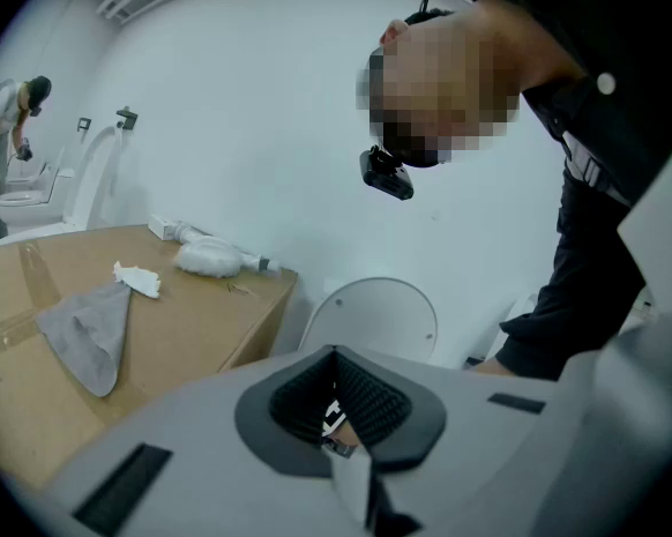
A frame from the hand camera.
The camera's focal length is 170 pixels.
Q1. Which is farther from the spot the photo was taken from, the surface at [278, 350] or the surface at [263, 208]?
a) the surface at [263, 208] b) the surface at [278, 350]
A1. b

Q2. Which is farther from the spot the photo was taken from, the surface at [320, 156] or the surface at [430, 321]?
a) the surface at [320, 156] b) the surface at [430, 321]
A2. a

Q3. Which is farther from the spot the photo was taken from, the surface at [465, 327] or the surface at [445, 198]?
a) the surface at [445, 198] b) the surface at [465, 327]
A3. b

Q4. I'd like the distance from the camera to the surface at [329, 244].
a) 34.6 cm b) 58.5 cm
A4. b

